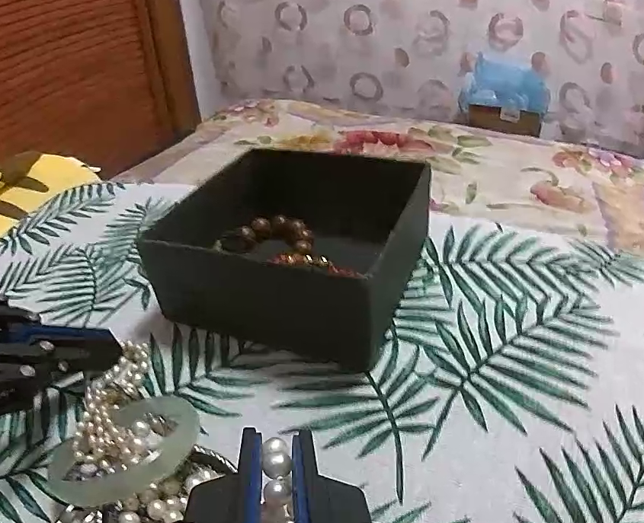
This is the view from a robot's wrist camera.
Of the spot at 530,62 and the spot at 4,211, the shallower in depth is the spot at 4,211.
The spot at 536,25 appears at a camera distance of 1.66 meters.
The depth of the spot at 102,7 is 1.03 meters.
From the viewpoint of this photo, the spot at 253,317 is 0.23 meters away.
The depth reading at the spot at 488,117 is 1.73 meters.
